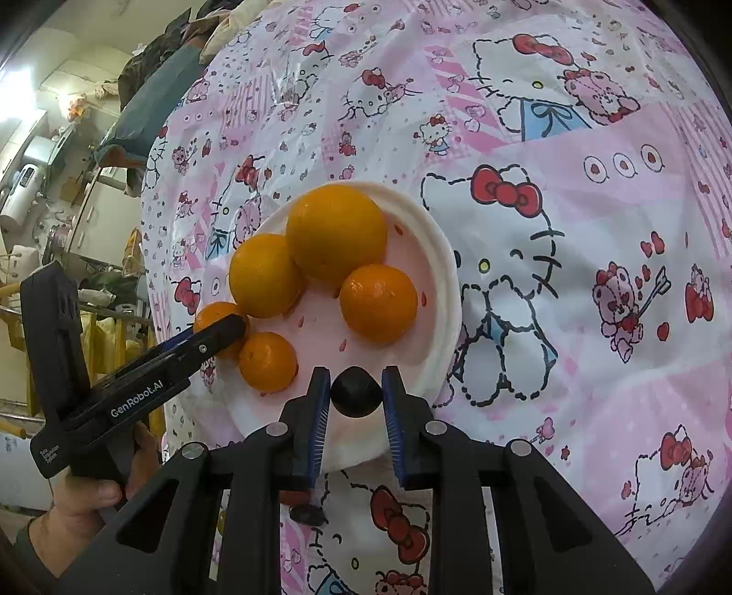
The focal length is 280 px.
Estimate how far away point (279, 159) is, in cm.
24.6
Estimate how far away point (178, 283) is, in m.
0.290
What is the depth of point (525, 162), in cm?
12.6
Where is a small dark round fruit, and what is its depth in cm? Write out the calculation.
Position in the image: (356, 392)
Edges: (337, 376), (373, 412)
Apparent span = √((373 − 337)² + (412 − 376)²) = 51 px
True span ≈ 2.2 cm
Depth = focal length × true span ÷ apparent span = 280 × 2.2 ÷ 51 = 12.1 cm
